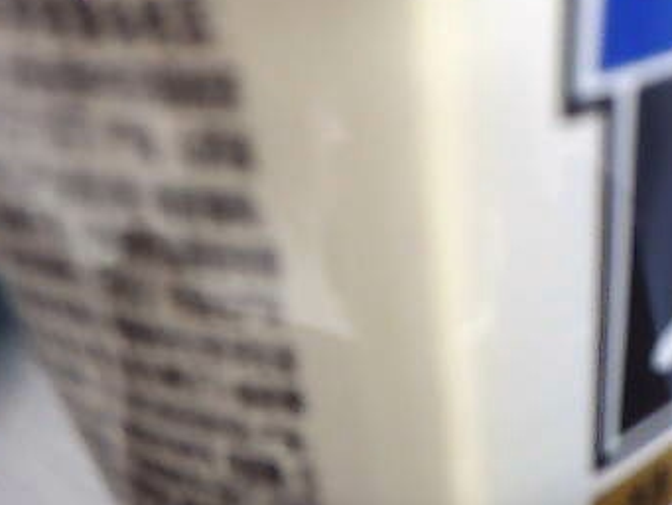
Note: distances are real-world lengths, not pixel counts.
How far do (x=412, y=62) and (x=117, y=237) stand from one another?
2.1 cm

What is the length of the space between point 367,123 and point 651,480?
3.5 cm

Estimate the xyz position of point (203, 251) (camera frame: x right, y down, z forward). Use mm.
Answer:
(-7, 0, 52)

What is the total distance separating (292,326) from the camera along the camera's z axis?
0.173ft

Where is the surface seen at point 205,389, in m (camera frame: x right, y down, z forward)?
(-0.008, 0.009, 0.058)

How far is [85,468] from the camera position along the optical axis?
0.287 m

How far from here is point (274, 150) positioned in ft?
0.156

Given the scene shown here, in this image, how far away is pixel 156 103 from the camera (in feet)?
0.158

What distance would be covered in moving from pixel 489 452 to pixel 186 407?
20mm

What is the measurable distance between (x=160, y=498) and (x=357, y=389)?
0.066ft

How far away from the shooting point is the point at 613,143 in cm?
4.8

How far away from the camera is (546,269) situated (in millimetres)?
50

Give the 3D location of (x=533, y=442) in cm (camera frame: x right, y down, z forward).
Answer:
(1.2, 1.2, 5.5)

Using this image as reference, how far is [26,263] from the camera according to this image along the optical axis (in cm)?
6.0

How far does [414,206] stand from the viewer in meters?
0.047

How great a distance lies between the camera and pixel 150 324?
0.056m
